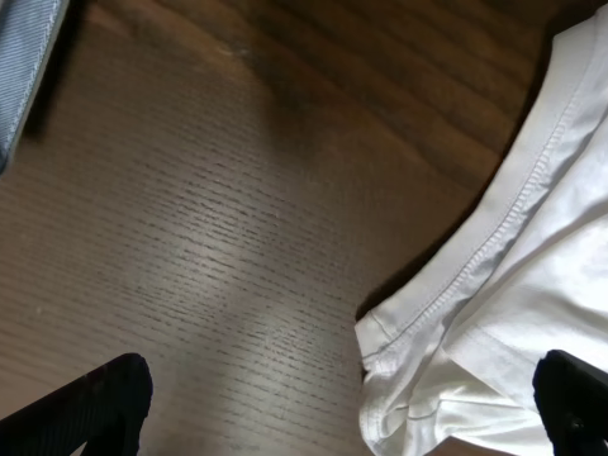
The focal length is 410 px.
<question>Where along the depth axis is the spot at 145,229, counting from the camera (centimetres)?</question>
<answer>The camera is 19.4 cm from the spot at 145,229.</answer>
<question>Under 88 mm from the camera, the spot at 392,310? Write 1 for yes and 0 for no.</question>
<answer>0</answer>
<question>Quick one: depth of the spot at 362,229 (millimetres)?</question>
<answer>About 192 mm.</answer>
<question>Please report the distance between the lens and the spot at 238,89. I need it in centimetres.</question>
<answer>The depth is 17.2 cm.</answer>
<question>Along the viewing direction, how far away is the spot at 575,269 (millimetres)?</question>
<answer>184 mm from the camera.</answer>
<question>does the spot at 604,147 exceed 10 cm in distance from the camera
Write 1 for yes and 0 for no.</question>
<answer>1</answer>
